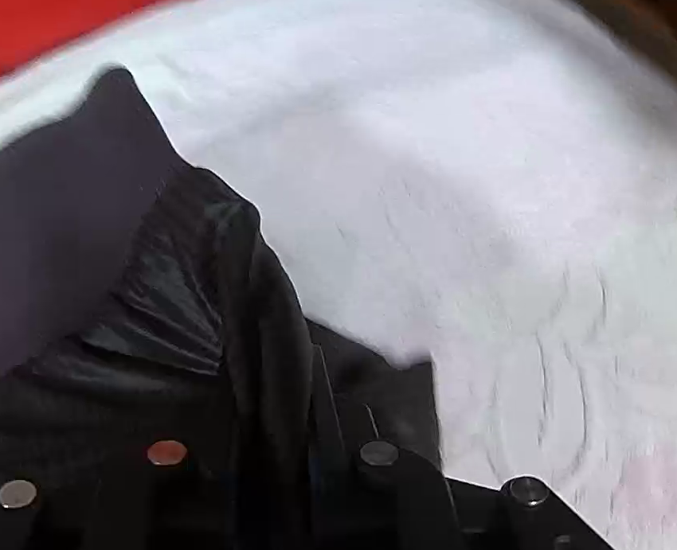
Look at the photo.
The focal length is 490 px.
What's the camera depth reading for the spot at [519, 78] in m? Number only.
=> 0.283
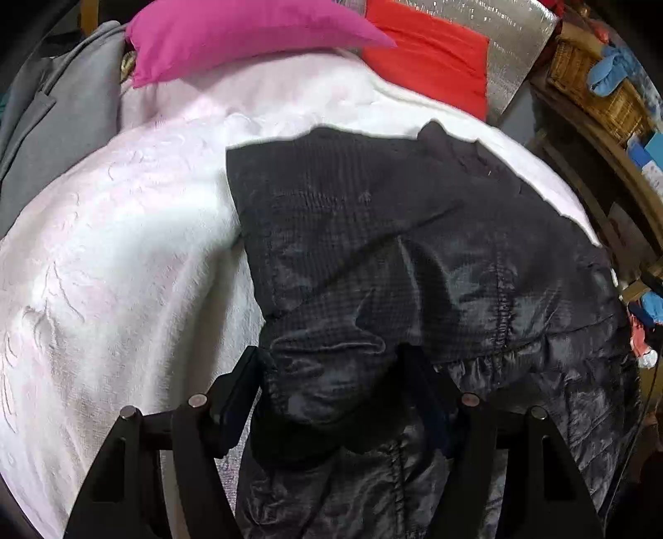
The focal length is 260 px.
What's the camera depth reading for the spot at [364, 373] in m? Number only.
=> 0.097
